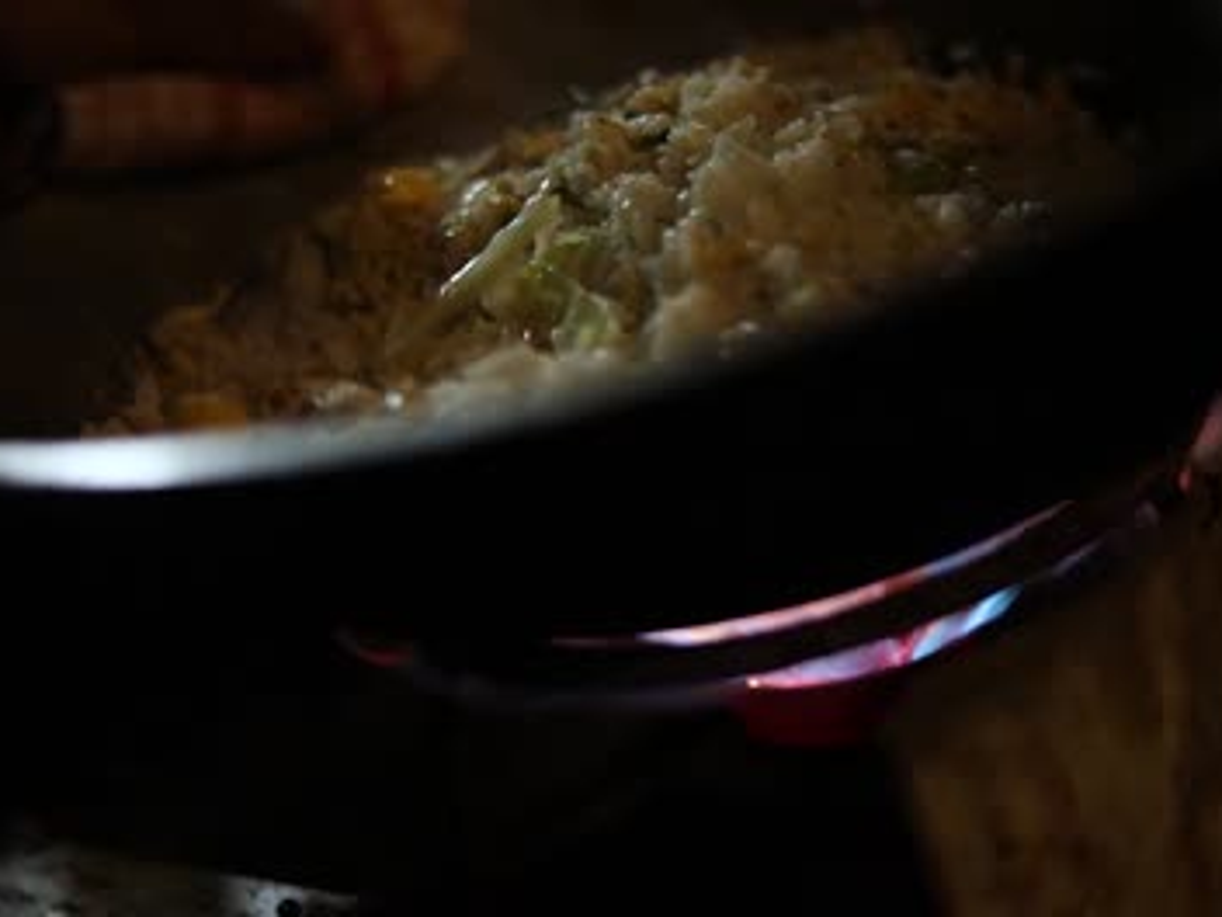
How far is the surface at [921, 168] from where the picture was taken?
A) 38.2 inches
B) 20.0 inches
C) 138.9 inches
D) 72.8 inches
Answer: B) 20.0 inches
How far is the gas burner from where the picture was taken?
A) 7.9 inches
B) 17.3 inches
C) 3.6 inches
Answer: B) 17.3 inches
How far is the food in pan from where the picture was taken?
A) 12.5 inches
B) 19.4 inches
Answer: B) 19.4 inches
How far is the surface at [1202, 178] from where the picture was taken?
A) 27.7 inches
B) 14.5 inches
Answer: B) 14.5 inches
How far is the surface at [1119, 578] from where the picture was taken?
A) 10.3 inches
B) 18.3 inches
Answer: B) 18.3 inches
